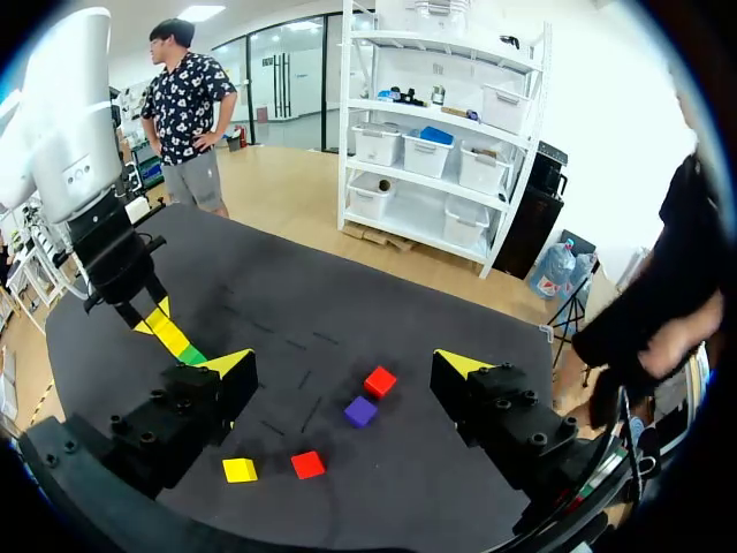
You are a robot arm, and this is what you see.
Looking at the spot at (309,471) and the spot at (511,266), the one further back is the spot at (511,266).
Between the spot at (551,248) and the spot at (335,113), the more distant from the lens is the spot at (335,113).
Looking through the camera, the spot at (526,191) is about 1.1 m away.
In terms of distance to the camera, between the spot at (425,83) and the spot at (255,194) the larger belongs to the spot at (255,194).
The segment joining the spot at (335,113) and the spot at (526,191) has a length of 2.6 m.
